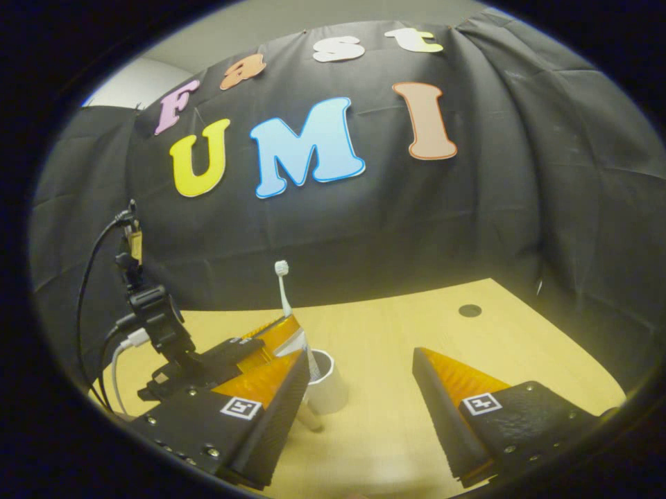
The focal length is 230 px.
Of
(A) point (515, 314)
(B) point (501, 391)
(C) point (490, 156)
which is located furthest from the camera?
(C) point (490, 156)

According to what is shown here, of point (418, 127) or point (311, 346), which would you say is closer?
point (311, 346)

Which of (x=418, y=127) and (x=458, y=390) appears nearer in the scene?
(x=458, y=390)

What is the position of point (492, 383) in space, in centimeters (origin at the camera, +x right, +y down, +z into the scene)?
(7.4, 7.4, 6.8)

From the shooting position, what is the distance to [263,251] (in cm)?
69.4

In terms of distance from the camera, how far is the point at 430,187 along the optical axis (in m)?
0.570

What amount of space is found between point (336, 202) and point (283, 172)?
201 millimetres

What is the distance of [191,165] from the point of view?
682 mm

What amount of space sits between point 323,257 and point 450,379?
590 mm

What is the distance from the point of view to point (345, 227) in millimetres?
636

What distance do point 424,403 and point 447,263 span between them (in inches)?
19.43

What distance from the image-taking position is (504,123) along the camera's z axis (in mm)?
440

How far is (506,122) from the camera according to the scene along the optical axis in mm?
435

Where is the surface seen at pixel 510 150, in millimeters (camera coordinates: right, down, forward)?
(538, -366, 463)

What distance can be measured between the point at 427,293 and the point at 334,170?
469 mm

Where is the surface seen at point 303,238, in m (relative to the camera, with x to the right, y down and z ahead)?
(-0.089, -0.039, 0.663)

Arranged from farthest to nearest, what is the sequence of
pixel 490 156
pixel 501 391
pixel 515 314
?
pixel 490 156, pixel 515 314, pixel 501 391

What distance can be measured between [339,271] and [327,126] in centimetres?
50.3

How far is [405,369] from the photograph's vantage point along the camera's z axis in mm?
305

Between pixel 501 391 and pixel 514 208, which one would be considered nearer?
pixel 501 391

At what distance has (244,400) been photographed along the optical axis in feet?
0.223

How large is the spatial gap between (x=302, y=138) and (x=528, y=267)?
878 mm

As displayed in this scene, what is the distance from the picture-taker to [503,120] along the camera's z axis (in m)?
0.437
